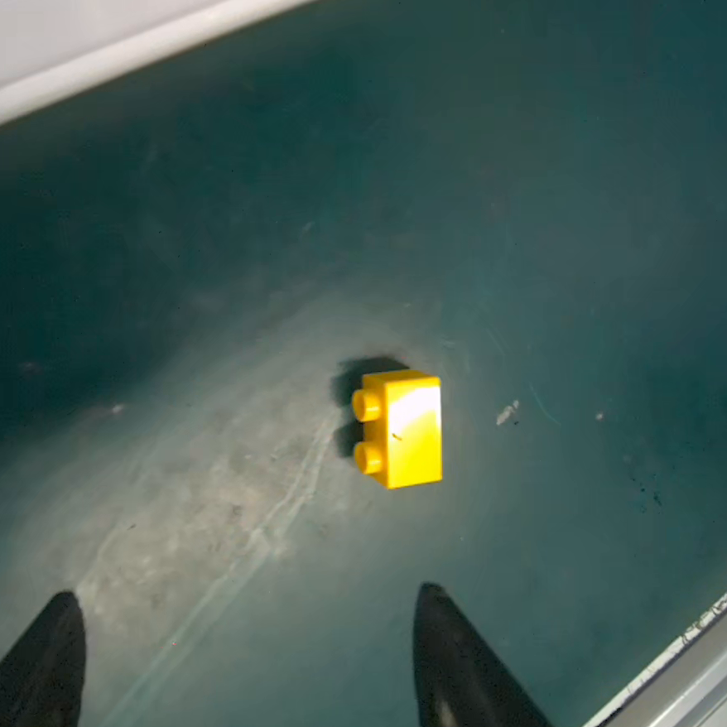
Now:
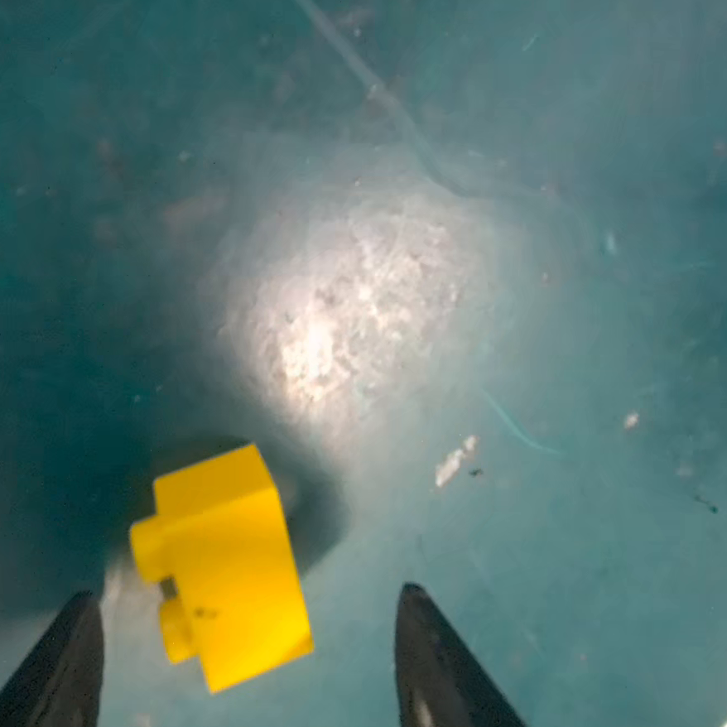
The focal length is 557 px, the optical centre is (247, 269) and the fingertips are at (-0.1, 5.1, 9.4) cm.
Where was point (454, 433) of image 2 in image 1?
[508, 396]
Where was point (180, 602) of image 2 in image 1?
[383, 430]
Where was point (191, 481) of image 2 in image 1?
[387, 375]
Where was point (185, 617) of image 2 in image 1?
[384, 438]
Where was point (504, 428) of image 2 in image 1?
[534, 400]
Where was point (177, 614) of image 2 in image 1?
[379, 438]
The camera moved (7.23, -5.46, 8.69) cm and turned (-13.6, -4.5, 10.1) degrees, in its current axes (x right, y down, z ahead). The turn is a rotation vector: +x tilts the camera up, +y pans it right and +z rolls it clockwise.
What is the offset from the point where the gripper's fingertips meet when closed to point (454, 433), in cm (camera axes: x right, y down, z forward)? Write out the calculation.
In image 1: (508, 396)
Lens distortion: small
Without the rotation = (508, 396) rotated by (13.6, 4.5, -10.1) degrees = (566, 212)
Parallax in y = 212 - 433 = -221 px
Pixels from centre = 212 - 269 = -57 px
Depth = (focal length * move down - pixels from centre * move ahead) / parallax = (557 * (-5.46) - (-57) * 8.69) / (-221) = (-3041.22 - (-495.33)) / (-221) = -2545.89 / (-221) = 11.5 cm
Right of the camera ≈ 4.3 cm
Down from the camera ≈ 3.1 cm
From the fingertips = (right, down, depth) - fingertips = (4.3, 3.1, 11.5) - (-0.1, 5.1, 9.4) = (4.4, -2.0, 2.1) cm
Between the fingers? no
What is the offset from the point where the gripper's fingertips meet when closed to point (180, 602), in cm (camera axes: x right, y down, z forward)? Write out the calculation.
In image 1: (383, 430)
Lens distortion: small
Without the rotation = (383, 430) rotated by (13.6, 4.5, -10.1) degrees = (439, 267)
Parallax in y = 267 - 602 = -335 px
Pixels from centre = 267 - 269 = -2 px
Depth = (focal length * move down - pixels from centre * move ahead) / parallax = (557 * (-5.46) - (-2) * 8.69) / (-335) = (-3041.22 - (-17.38)) / (-335) = -3023.84 / (-335) = 9.0 cm
Right of the camera ≈ -1.1 cm
Down from the camera ≈ 5.0 cm
From the fingertips = (right, down, depth) - fingertips = (-1.1, 5.0, 9.0) - (-0.1, 5.1, 9.4) = (-1.0, -0.1, -0.4) cm
Between the fingers? yes
